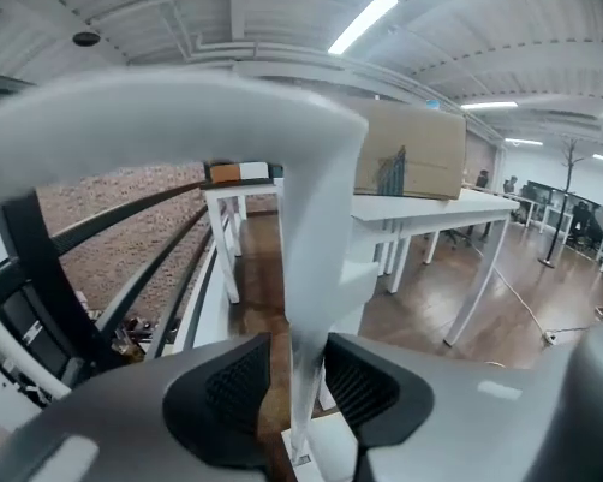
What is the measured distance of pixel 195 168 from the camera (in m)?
2.468

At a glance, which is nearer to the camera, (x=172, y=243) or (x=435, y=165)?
(x=435, y=165)

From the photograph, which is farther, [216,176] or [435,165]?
[216,176]

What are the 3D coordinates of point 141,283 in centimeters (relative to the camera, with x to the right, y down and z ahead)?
(-41.8, 10.5, 36.9)

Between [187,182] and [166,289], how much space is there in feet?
6.757

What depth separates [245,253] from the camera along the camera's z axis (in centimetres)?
179.1

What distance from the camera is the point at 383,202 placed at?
0.740 feet

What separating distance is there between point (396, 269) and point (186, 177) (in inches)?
119.46

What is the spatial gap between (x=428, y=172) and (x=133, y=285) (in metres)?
0.640

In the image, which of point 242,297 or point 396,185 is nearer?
point 396,185

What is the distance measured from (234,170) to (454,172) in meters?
0.864

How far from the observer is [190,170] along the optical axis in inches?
96.50

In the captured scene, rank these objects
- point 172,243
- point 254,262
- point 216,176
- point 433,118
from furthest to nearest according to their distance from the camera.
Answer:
point 254,262 → point 216,176 → point 172,243 → point 433,118

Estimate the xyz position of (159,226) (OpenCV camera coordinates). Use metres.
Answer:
(-2.356, -0.268, 2.533)

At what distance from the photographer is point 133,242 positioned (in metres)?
2.427

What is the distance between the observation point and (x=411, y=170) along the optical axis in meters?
0.220

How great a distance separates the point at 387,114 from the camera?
19.3 centimetres

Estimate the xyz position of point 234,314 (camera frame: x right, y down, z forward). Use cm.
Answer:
(-42.1, 46.3, 104.9)

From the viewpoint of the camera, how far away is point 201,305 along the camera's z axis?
2.867ft

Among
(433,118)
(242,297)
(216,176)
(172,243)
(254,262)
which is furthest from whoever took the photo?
(254,262)

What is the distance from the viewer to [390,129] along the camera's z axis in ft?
0.659

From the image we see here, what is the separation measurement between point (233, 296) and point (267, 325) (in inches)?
12.02
